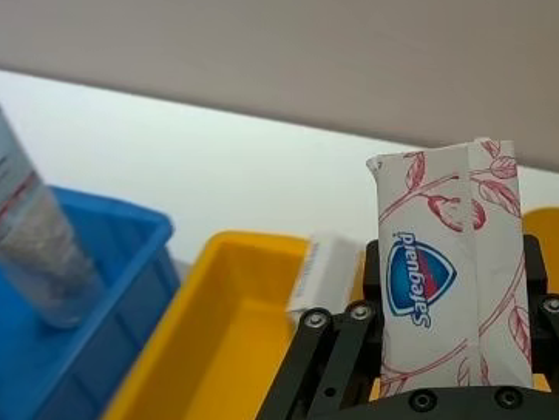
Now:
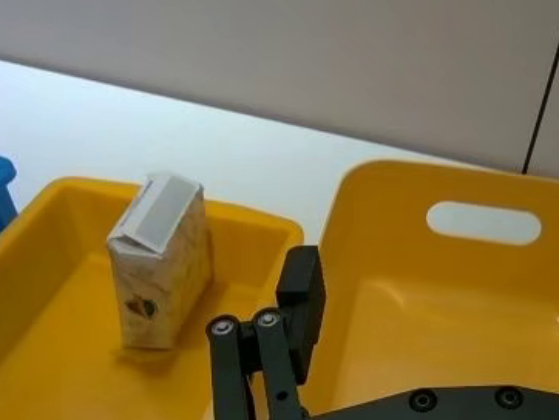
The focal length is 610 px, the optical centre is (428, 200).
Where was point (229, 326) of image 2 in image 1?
on the gripper
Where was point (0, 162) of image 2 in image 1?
[159, 219]
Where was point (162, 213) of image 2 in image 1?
[335, 280]
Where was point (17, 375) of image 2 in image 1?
out of view
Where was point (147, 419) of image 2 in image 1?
out of view
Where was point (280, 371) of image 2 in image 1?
on the gripper
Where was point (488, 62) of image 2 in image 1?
out of view
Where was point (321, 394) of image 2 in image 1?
out of view
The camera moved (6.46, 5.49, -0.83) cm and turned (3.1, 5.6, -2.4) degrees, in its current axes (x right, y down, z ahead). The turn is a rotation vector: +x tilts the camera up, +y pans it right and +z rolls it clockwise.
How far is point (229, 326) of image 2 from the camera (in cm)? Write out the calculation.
Same point in image 1: it moves with the camera, so can't triangulate
Estimated depth: about 15.5 cm
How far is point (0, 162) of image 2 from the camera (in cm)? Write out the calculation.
Same point in image 1: (159, 219)
Lens distortion: too large to triangulate
Estimated depth: about 42.1 cm
